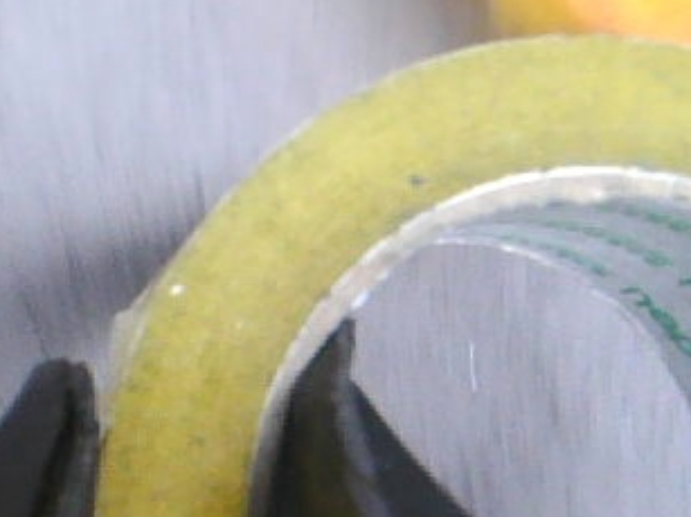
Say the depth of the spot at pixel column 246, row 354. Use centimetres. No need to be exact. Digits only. 10
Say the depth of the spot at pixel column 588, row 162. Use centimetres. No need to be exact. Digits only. 11
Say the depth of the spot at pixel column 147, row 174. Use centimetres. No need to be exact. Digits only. 26
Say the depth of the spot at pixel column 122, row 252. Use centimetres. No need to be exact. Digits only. 26
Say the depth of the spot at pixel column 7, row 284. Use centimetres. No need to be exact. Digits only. 24
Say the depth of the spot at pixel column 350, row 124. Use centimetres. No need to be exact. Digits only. 11
